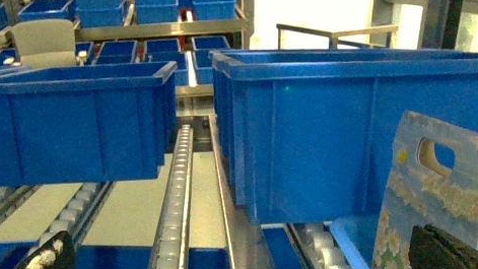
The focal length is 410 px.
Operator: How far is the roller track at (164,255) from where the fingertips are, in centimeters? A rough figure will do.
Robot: 37 centimeters
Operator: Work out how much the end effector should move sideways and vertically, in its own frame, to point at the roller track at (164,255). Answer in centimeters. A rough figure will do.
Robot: left: 6 centimeters, down: 26 centimeters
